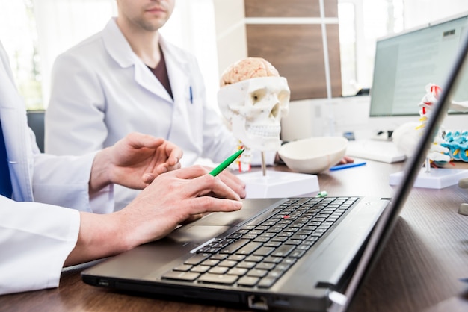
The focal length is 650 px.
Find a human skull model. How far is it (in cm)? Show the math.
Location: (254, 103)
Endpoints: (246, 58), (263, 151)
Size in pixels = √((263 − 246)² + (151 − 58)²) = 95 px
True size ≈ 20.7 cm
Depth = focal length × true size / size in pixels = 650 × 20.7 / 95 = 141.6 cm
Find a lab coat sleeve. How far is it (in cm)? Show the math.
Location: (75, 108)
Endpoints: (75, 55), (75, 154)
Size in pixels = 154 − 55 = 99 px
True size ≈ 26.6 cm
Depth = focal length × true size / size in pixels = 650 × 26.6 / 99 = 174.6 cm
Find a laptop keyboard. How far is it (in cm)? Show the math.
Location: (264, 245)
Endpoints: (162, 278), (356, 198)
Size in pixels = √((356 − 162)² + (278 − 198)²) = 210 px
True size ≈ 30.0 cm
Depth = focal length × true size / size in pixels = 650 × 30.0 / 210 = 92.9 cm
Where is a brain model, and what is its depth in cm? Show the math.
Location: (247, 70)
Endpoints: (221, 76), (272, 66)
Size in pixels = √((272 − 221)² + (76 − 66)²) = 52 px
True size ≈ 11.5 cm
Depth = focal length × true size / size in pixels = 650 × 11.5 / 52 = 143.8 cm
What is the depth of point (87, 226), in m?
0.998
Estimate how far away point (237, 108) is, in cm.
142.8
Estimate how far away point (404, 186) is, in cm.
74.1
